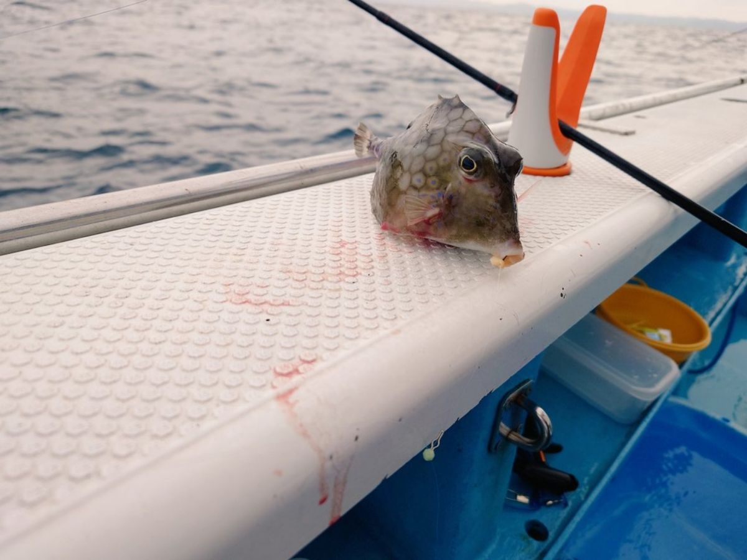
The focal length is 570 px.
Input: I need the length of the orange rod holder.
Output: Around 0.230 m
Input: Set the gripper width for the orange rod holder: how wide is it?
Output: Around 0.082 m
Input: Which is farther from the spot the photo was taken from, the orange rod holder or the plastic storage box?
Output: The plastic storage box
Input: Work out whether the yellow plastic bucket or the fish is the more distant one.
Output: The yellow plastic bucket
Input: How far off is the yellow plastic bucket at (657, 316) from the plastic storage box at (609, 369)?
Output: Around 0.273 m
